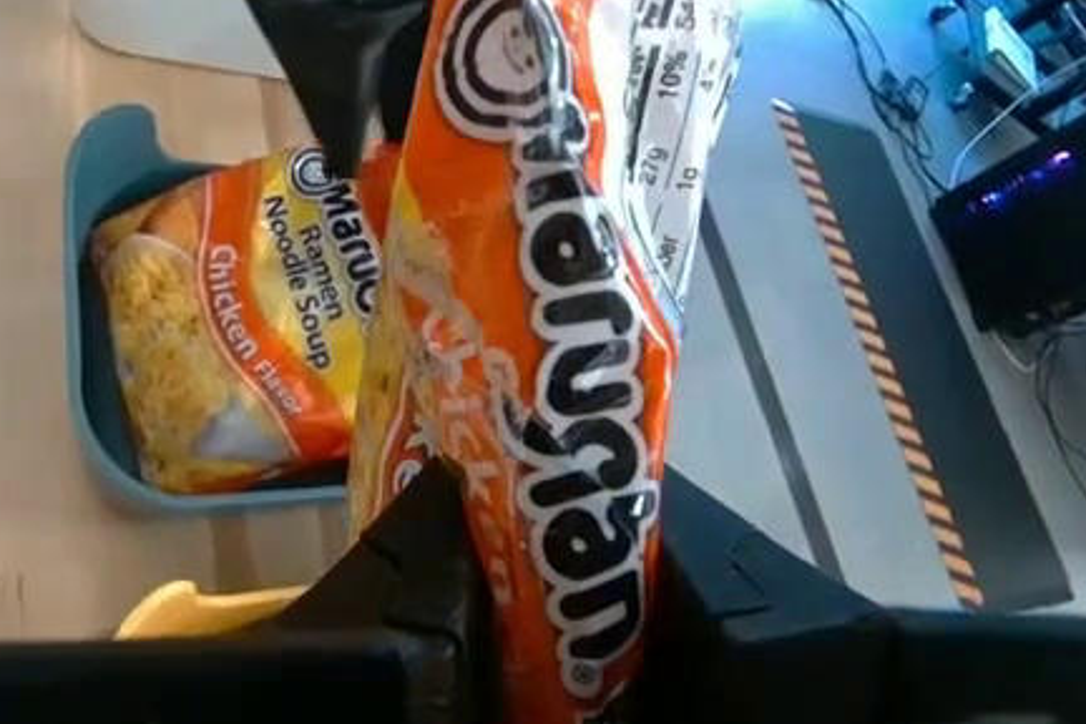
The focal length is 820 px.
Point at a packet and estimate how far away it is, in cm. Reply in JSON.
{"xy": [237, 262], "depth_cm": 29.5}
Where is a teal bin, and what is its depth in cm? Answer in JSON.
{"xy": [121, 167], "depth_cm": 28.6}
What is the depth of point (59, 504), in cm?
29.2
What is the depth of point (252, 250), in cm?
29.5
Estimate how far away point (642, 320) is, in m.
0.072
